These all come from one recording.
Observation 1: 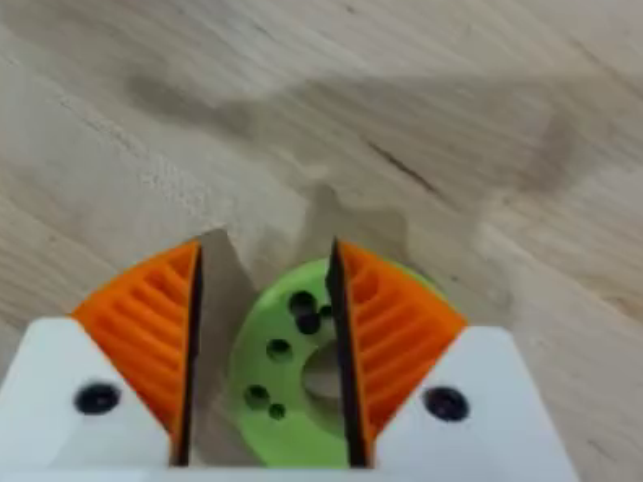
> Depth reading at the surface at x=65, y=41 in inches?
8.5 inches
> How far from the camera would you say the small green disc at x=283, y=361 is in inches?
8.5 inches
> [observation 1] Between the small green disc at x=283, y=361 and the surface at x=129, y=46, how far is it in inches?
5.1 inches
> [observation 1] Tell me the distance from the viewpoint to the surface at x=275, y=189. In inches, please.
8.8 inches
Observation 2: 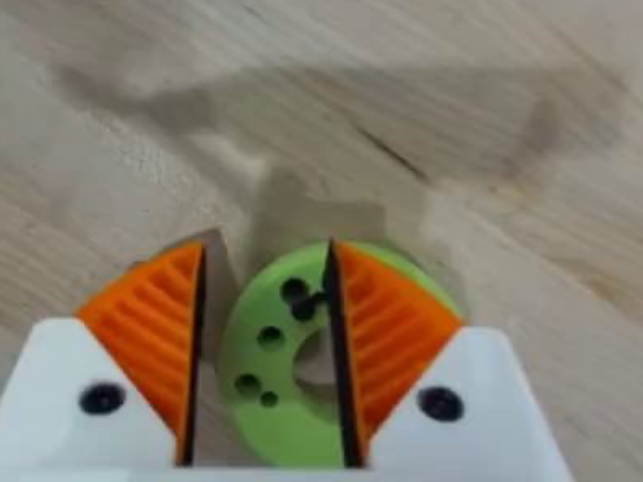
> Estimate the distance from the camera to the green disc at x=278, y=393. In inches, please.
8.5 inches
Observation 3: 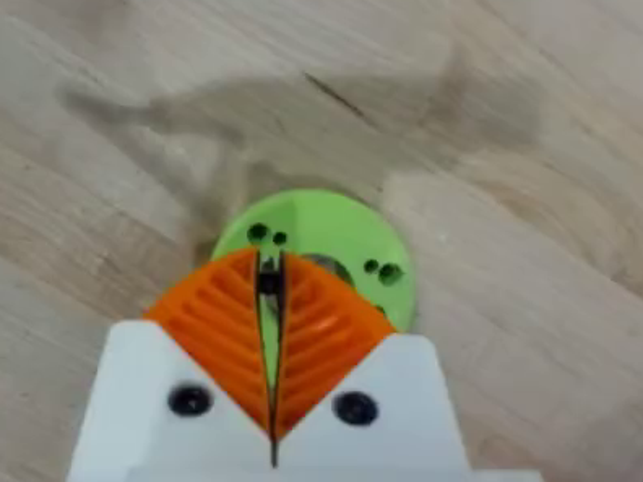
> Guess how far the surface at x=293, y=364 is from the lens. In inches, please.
6.3 inches
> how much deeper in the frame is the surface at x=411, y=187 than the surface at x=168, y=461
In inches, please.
6.0 inches
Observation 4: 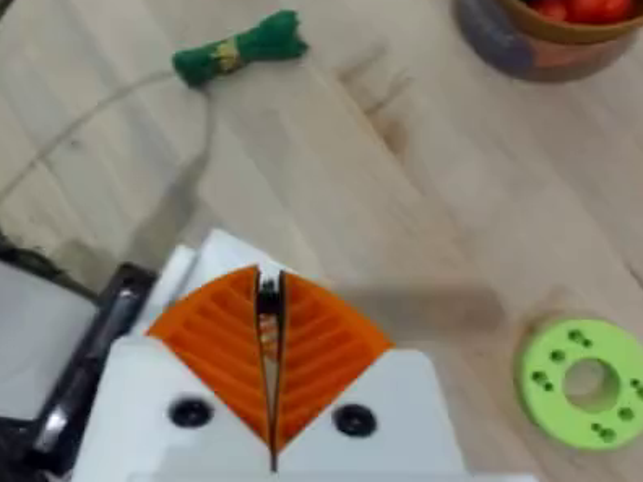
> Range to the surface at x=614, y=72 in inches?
18.3 inches
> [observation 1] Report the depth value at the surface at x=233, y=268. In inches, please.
8.9 inches
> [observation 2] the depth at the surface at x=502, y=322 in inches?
9.3 inches
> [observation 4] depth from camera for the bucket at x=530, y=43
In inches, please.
15.7 inches
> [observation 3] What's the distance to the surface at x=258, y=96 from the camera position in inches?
10.1 inches
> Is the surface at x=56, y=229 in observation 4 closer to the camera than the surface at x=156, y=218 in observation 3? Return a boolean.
false
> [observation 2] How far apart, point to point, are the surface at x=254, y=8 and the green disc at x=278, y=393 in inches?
5.5 inches
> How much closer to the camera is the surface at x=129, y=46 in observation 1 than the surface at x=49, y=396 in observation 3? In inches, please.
1.8 inches
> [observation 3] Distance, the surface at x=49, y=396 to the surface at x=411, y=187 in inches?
7.5 inches
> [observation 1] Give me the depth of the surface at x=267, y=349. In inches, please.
8.5 inches
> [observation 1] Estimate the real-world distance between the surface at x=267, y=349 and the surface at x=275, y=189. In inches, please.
2.4 inches
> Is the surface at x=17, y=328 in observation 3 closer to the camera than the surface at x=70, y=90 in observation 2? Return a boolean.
false
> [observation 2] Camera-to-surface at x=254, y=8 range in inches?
8.4 inches
